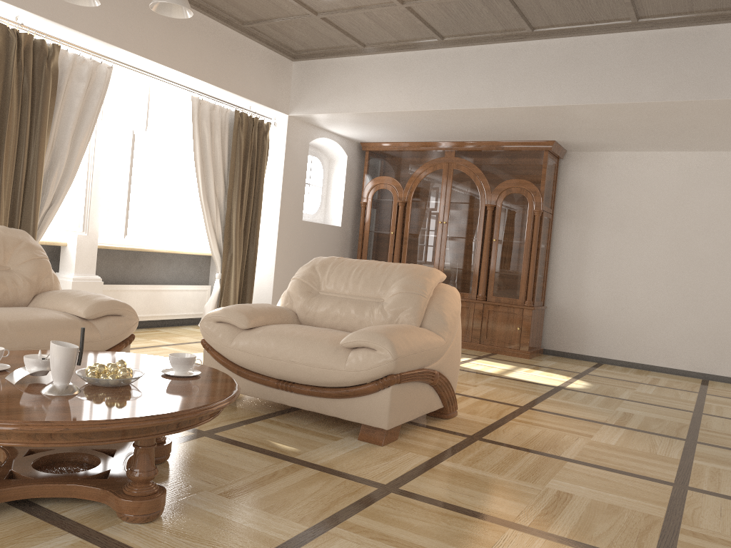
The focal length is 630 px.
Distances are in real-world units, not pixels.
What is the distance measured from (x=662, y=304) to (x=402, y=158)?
3.28 m

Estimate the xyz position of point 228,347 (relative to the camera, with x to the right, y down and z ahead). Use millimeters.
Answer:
(-771, 410, 3550)

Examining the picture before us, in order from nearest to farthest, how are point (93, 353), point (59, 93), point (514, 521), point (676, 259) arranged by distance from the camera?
point (514, 521) → point (93, 353) → point (59, 93) → point (676, 259)

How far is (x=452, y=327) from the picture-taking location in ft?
12.2

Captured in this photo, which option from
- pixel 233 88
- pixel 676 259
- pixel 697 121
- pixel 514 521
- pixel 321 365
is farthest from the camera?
pixel 676 259

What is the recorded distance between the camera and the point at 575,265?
705 cm

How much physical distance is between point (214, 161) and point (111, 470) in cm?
418

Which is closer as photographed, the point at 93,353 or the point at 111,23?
the point at 93,353

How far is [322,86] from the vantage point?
251 inches

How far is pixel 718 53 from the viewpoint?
4.63 metres

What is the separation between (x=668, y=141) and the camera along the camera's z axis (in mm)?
6146

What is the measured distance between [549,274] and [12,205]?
535 centimetres

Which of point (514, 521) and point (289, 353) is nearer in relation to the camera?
point (514, 521)

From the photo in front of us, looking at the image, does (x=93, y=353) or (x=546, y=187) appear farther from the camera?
(x=546, y=187)

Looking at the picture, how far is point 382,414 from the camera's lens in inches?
123

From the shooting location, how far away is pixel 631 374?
627cm

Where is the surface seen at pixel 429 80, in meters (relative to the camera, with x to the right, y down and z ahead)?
(0.58, -1.76, 5.78)

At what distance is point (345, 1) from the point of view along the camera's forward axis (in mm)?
4973

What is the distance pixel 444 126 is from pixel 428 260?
5.28 feet

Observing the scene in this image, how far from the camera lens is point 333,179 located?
772 centimetres

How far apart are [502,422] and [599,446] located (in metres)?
0.58

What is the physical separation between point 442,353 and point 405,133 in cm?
390

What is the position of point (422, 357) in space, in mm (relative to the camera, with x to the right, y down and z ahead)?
(298, 437, 3327)
